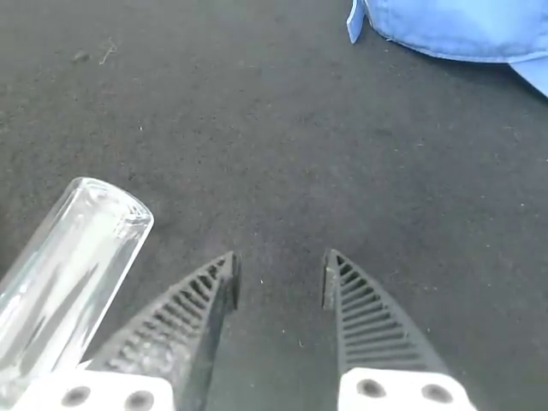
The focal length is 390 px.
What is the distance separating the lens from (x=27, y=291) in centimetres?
17.8

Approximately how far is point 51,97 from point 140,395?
0.22 m

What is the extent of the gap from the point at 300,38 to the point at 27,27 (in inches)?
7.37

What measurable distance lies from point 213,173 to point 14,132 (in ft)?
0.40

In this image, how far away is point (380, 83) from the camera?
237 mm

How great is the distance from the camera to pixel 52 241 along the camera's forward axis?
188 mm

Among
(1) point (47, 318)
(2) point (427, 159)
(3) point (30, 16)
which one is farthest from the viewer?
(3) point (30, 16)

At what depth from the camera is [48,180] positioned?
0.21 meters

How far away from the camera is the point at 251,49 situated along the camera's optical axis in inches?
9.92

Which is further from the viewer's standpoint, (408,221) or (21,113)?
(21,113)

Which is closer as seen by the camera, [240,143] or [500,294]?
[500,294]

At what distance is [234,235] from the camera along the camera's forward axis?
196 mm

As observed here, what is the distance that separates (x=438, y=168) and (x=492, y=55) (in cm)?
8.4

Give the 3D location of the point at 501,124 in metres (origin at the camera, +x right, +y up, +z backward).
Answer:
(0.131, 0.043, -0.220)

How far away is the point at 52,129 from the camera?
228 mm

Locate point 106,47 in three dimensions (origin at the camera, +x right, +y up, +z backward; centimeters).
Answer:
(-10.7, 10.1, -25.6)

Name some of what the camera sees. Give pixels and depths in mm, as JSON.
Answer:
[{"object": "blue cap", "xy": [454, 26], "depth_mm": 230}]

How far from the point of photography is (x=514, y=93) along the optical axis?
22.9 cm
